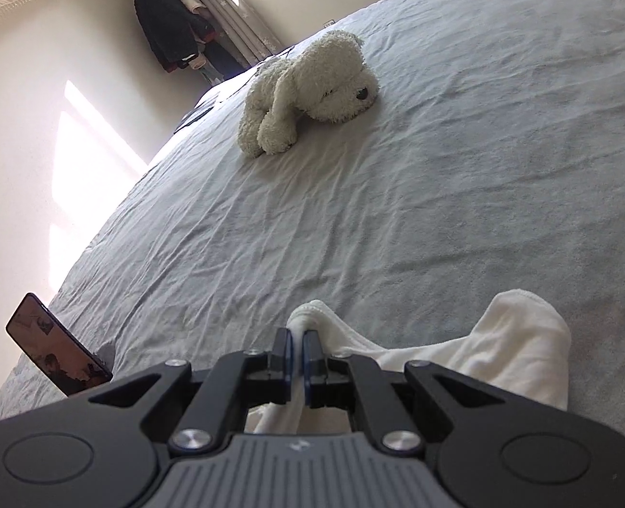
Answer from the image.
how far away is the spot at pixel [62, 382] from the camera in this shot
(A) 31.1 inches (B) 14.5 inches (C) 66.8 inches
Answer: (B) 14.5 inches
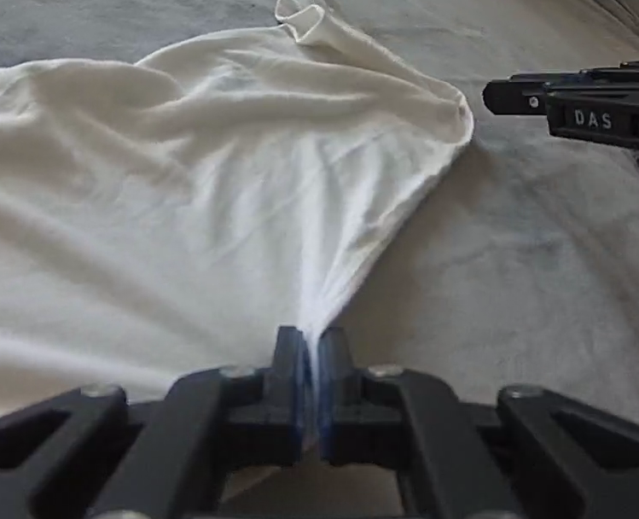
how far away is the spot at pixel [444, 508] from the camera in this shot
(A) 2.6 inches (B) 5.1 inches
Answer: (A) 2.6 inches
